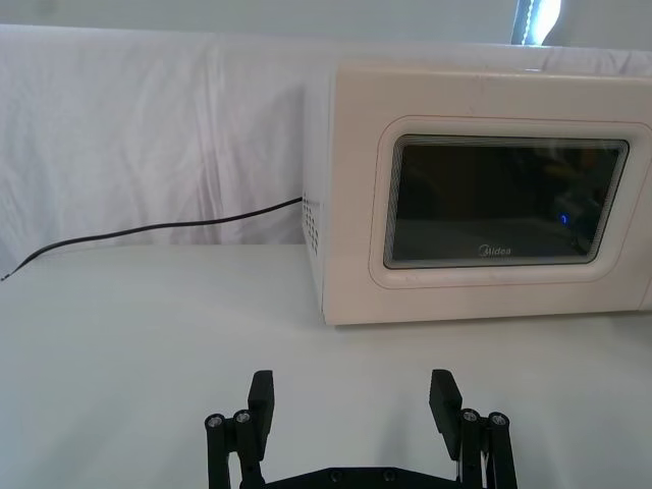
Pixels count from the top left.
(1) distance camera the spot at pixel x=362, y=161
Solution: 332 millimetres
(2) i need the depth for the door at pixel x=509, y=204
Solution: 375 millimetres
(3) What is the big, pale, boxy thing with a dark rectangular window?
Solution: A Midea microwave oven.
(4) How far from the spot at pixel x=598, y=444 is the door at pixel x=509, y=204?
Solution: 204 millimetres
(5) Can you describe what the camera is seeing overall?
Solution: A pale appliance with a dark window stands on a white surface, with a black cable running out to its left. White fabric hangs behind it. Two black gripper fingers reach in from the bottom of the view.
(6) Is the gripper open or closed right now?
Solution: It is open.
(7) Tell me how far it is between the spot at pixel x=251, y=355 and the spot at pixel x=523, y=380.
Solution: 246 millimetres
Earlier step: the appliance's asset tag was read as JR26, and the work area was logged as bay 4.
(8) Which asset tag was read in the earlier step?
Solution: JR26
